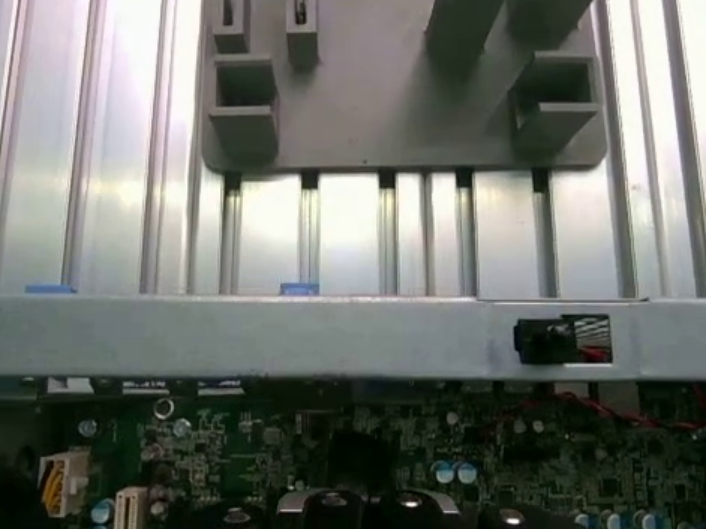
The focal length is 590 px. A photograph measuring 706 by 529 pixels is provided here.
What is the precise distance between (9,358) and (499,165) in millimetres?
249

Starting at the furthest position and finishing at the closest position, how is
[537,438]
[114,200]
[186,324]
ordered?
[114,200] > [537,438] > [186,324]

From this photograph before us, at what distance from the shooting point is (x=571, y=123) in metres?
0.279

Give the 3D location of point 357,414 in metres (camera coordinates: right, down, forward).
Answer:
(0.002, 0.066, 0.260)

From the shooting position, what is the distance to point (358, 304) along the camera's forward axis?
11.9 cm

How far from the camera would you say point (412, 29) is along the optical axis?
0.319 meters

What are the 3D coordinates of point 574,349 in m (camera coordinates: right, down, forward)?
(0.045, 0.017, 0.120)

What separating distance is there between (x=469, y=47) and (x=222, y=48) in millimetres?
127

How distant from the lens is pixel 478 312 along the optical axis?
120mm

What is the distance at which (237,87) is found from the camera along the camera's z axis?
0.278 metres

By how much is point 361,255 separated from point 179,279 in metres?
0.091

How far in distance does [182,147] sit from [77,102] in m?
0.063

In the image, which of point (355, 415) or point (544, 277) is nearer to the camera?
point (355, 415)

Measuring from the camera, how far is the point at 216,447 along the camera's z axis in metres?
0.254

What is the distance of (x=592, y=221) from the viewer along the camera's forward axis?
12.05 inches

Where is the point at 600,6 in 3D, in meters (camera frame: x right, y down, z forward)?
(0.139, -0.145, 0.335)

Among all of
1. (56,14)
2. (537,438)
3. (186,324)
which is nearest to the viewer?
(186,324)

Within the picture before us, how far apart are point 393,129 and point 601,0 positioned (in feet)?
0.478

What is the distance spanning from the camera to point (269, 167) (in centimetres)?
30.0

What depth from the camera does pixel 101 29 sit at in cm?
31.9

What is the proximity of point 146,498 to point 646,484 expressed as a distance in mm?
215

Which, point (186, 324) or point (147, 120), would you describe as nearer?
point (186, 324)
